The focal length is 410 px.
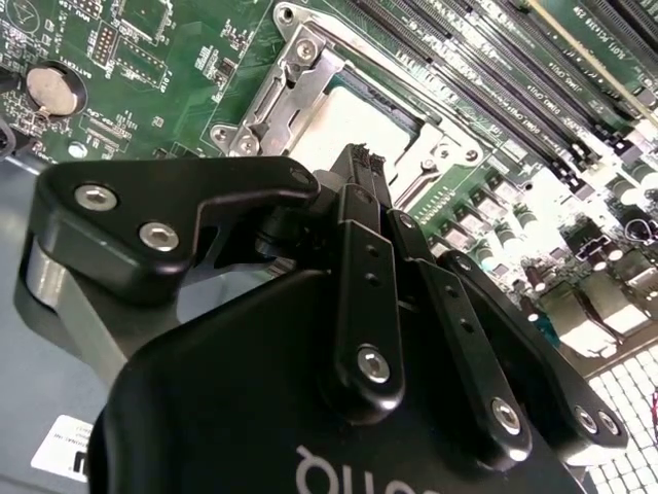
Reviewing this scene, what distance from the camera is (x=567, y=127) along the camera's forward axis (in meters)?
0.17

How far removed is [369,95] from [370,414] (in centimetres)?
13.1

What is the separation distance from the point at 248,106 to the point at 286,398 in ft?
0.46

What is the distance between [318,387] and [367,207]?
6.5cm

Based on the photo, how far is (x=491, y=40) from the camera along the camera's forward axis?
0.492 ft

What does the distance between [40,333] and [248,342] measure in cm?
4.9

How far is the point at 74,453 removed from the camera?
0.13 meters

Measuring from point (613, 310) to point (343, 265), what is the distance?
6.71 inches

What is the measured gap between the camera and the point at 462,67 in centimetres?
15.7

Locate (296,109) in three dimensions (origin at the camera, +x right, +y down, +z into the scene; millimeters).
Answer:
(-12, -55, 166)

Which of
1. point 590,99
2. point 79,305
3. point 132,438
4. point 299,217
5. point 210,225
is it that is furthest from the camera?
point 590,99

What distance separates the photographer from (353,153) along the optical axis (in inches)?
6.18

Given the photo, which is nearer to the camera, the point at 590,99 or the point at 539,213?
the point at 590,99

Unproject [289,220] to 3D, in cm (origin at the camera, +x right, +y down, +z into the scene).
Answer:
(-1.0, -0.7, 11.4)

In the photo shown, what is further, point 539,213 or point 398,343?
point 539,213

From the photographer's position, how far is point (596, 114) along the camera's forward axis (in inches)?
6.32

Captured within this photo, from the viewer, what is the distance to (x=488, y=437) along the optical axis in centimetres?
6.8

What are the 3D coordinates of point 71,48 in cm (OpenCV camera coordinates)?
(-10.4, -8.0, 16.4)

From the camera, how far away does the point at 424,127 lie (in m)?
0.17

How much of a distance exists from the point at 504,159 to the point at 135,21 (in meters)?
0.16

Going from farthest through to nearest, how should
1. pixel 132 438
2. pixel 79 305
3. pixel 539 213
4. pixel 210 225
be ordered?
pixel 539 213, pixel 210 225, pixel 79 305, pixel 132 438

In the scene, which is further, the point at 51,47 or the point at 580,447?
the point at 51,47

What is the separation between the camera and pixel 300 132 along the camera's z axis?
0.17m
